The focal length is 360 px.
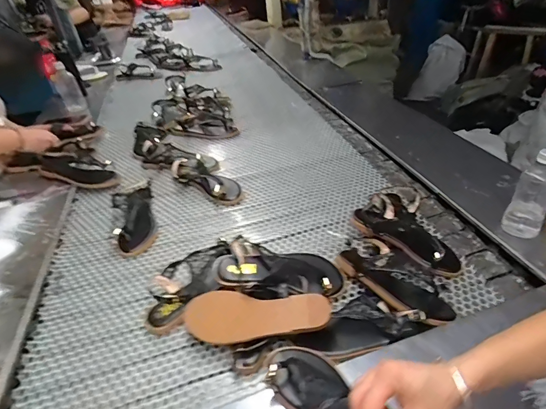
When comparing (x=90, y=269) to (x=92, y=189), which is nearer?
(x=90, y=269)

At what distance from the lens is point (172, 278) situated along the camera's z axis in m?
0.727

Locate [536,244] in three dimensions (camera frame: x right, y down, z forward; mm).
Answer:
(514, 78, 654)

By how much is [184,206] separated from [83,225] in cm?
23.4

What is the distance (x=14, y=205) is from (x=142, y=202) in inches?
12.04

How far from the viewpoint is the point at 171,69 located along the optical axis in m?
1.979

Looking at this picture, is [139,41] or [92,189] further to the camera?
[139,41]

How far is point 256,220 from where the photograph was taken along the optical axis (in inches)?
33.37

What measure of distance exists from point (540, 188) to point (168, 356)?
0.730m

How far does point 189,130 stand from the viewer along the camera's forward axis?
4.075 feet

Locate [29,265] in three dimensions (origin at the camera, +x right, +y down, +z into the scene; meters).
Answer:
(-0.483, 0.121, 0.752)

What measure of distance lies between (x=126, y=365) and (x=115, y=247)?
294mm

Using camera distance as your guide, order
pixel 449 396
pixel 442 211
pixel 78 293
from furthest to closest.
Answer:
pixel 442 211 → pixel 78 293 → pixel 449 396

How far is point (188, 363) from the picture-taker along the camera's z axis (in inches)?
22.75

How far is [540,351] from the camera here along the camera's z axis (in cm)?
33.0

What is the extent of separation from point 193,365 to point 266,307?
5.65 inches

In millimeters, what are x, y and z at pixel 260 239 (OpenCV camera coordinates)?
(-27, 77, 791)

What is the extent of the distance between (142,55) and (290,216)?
1.850 m

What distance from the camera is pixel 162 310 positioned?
64.6 cm

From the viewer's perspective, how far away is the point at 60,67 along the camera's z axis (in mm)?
1375

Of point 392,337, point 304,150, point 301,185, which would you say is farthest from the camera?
point 304,150

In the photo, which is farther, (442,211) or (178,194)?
(178,194)

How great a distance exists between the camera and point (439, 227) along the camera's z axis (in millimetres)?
762
